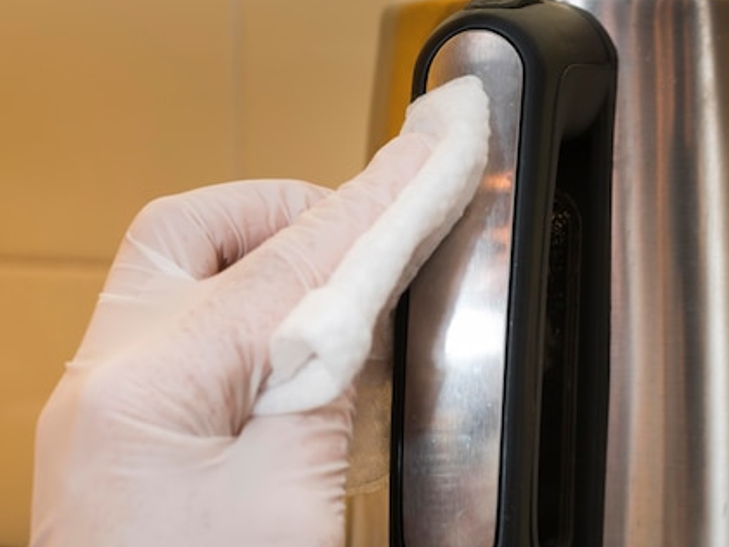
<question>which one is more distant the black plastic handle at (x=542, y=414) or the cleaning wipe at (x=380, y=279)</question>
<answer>black plastic handle</answer>
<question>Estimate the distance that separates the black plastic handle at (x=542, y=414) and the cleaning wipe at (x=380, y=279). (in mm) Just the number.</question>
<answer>90</answer>
